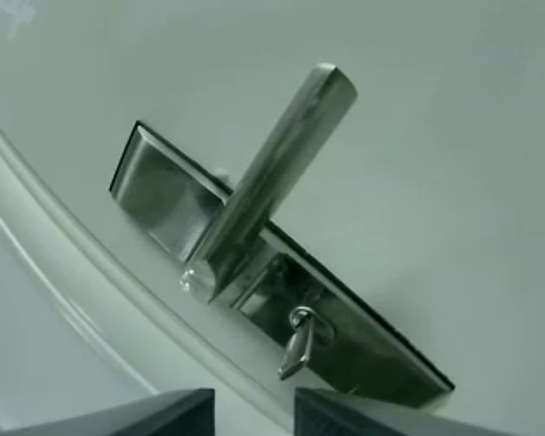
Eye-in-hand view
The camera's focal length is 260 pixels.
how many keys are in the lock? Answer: There is one key in the lock.
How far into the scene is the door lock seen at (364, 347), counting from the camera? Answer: It's about 17 cm away.
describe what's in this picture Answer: A wrist camera view of a pale door with a shiny metal lever handle on a long backplate, a key in the lock below it, and two dark gripper fingers at the bottom edge.
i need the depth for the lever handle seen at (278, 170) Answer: Roughly 11 cm.
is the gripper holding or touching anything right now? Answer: No, the gripper's jaws look empty and aren't touching anything.
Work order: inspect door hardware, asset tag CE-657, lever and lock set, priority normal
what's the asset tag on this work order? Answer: CE-657
